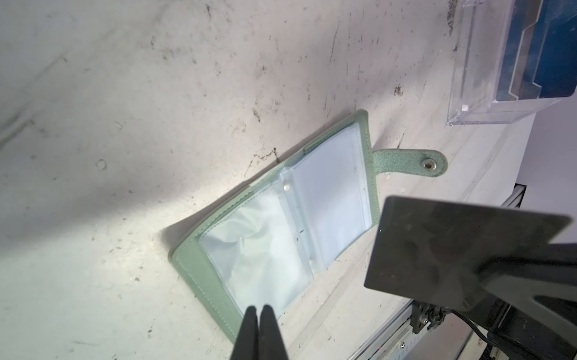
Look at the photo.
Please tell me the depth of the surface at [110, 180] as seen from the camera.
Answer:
Approx. 3.7 inches
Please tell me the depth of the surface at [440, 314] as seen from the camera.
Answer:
Approx. 17.0 inches
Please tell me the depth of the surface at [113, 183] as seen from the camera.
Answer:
Approx. 3.8 inches
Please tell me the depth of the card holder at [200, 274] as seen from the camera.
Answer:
Approx. 5.3 inches
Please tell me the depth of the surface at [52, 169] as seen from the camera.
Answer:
Approx. 3.2 inches
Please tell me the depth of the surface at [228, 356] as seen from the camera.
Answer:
Approx. 6.6 inches
